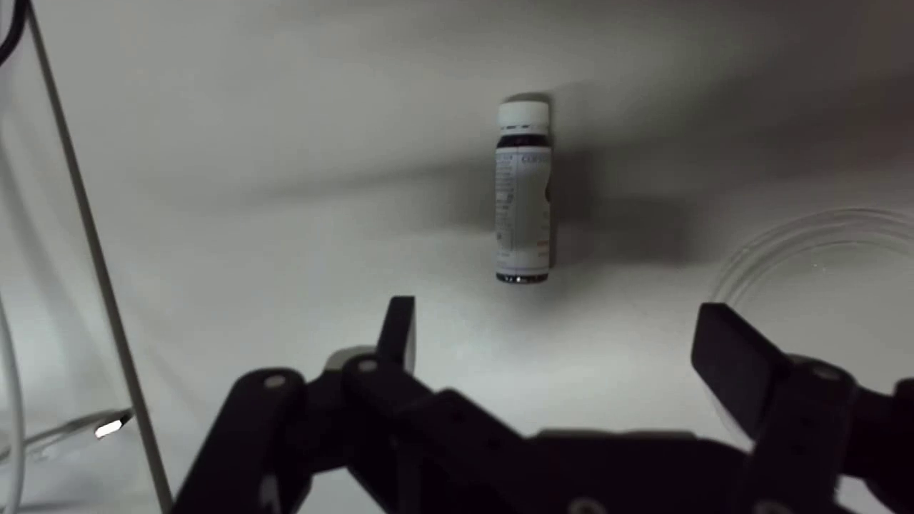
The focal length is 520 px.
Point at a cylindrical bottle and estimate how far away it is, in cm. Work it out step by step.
Position in the image: (523, 207)
Edges: (523, 93), (523, 283)
Size in pixels = 283 - 93 = 190 px
True size ≈ 8.7 cm
Distance = focal length * true size / size in pixels = 520 * 8.7 / 190 = 23.8 cm
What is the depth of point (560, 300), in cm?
25.3
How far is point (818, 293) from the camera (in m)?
0.235
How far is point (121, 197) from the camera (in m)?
0.279
